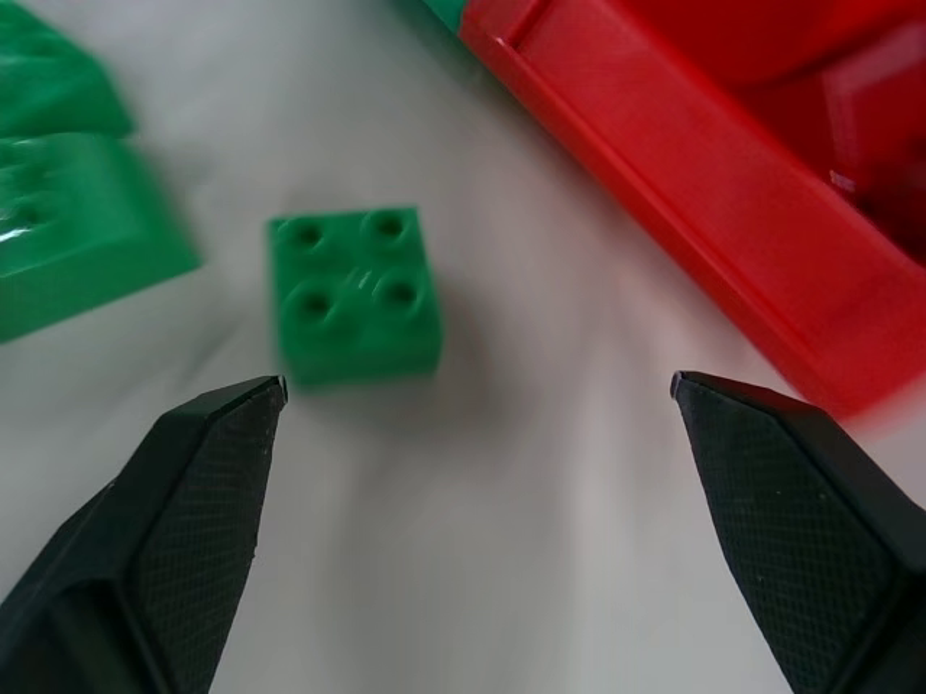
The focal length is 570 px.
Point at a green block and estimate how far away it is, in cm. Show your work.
Position in the image: (358, 310)
Edges: (348, 213), (365, 380)
Apparent size = √((365 − 348)² + (380 − 213)²) = 168 px
Real size ≈ 3.7 cm
Distance = focal length × real size ÷ apparent size = 570 × 3.7 ÷ 168 = 12.6 cm
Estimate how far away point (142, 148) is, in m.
0.146
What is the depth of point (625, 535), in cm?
12.3
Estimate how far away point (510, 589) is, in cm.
11.7
